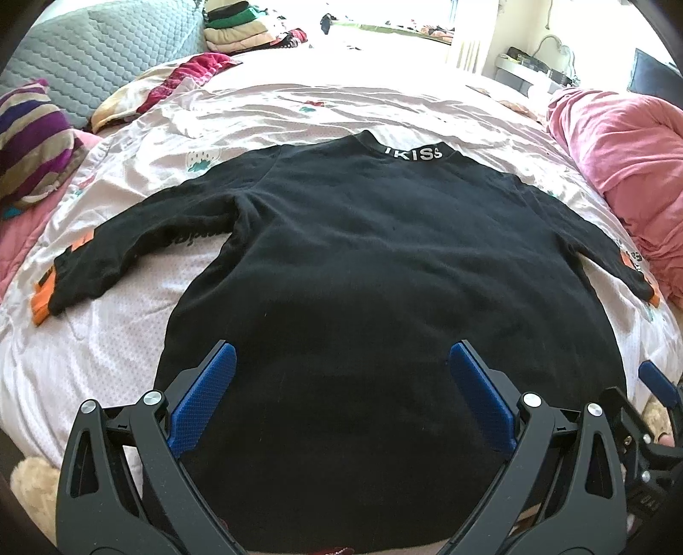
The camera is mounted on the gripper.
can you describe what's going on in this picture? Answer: a black long-sleeved top with orange on the cuffs is spread out flat on a bed with a light patterned sheet. there's pink bedding on the right, a striped pillow on the left and a stack of folded fabric toward the back. dark gripper fingers with blue pads show at the bottom of the view.
Give the depth of the bed @ [127, 324] relative to the camera. Measure in centimetres. A rough figure will do. Answer: 16
Can you see whether the point at [254, 348] or the point at [191, 240] is farther from the camera? Answer: point at [191, 240]
Compared with the black sweater @ [363, 265], is the point at [136, 151] closer to the camera? Answer: no
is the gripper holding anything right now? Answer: no, its fingers are open and there's nothing between the blue pads being gripped.
Find the distance between the point at [158, 386] and the camera. Measure in centimetres. A rough figure will do. Answer: 12
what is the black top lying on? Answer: it's lying on the light patterned sheet on the bed.
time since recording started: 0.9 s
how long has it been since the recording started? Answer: it's been 0.9 seconds.
